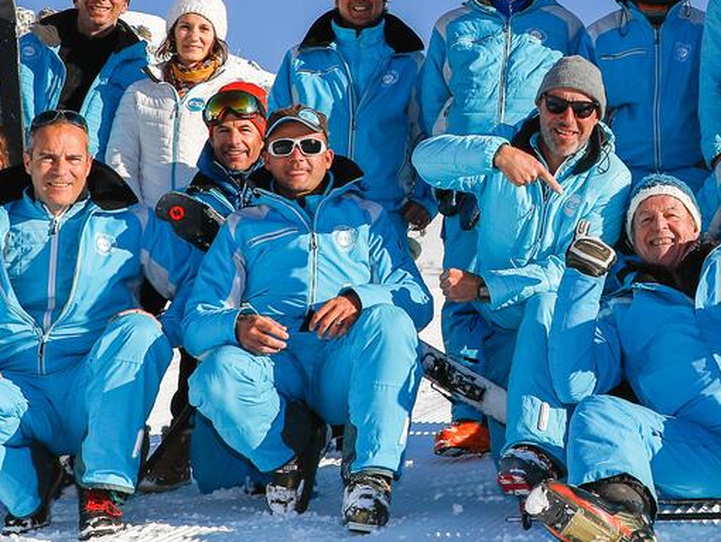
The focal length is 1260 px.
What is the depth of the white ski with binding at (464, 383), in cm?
476.6
